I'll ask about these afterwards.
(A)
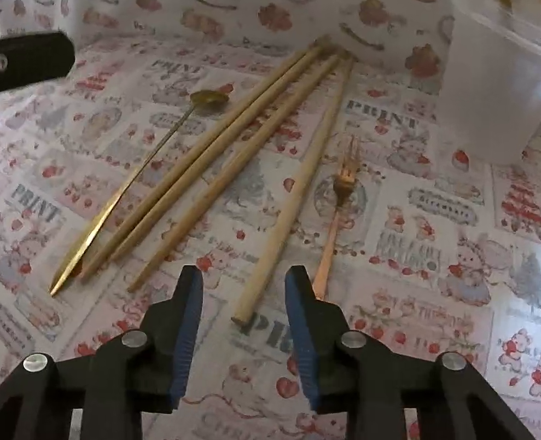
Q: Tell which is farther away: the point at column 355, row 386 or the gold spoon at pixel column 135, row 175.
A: The gold spoon at pixel column 135, row 175.
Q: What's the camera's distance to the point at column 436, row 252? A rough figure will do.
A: 0.16 m.
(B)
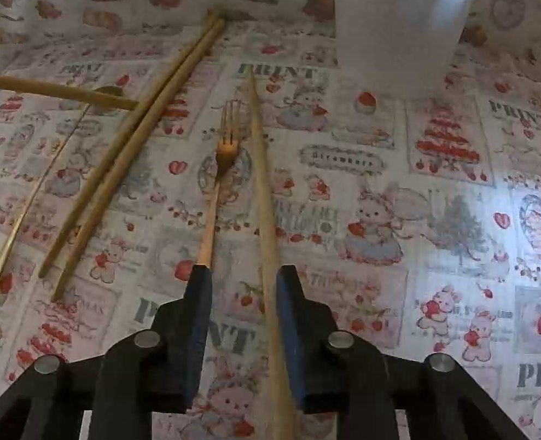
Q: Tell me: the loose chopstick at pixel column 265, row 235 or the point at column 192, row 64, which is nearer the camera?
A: The loose chopstick at pixel column 265, row 235.
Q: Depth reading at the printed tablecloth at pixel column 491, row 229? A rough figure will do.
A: 0.14 m.
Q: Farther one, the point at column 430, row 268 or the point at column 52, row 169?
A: The point at column 52, row 169.
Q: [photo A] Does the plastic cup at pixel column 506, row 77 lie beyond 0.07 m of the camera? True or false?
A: True.
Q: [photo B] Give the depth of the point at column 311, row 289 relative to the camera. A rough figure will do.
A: 0.14 m.
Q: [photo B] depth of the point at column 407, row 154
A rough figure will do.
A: 0.17 m.
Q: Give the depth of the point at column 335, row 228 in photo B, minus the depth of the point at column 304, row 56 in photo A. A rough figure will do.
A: -0.10 m.
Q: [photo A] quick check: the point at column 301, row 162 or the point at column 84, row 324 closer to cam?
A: The point at column 84, row 324.
